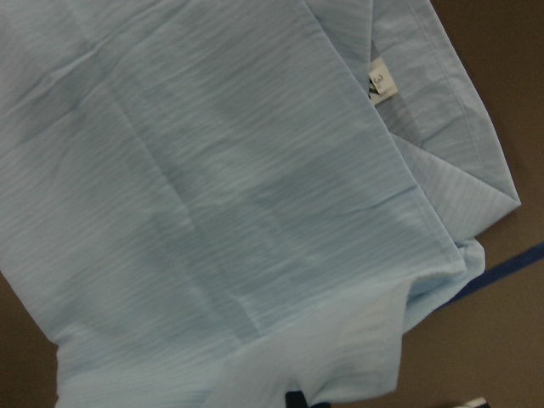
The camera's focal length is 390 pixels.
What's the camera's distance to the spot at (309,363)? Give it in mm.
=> 174 millimeters
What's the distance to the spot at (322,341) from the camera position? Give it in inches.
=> 7.3 inches
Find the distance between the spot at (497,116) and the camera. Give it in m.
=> 0.249 meters
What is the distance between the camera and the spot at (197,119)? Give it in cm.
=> 28.2 centimeters
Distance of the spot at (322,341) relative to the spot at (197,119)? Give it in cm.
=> 17.6 centimeters
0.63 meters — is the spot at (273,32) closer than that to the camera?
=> Yes
